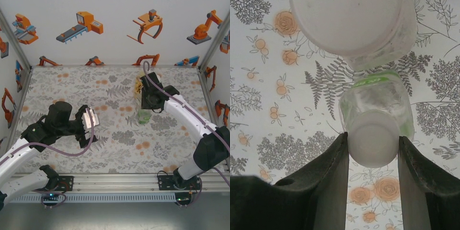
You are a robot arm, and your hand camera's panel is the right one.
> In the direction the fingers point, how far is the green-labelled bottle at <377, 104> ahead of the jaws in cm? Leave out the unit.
3.7
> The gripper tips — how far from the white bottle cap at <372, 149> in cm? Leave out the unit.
0.8
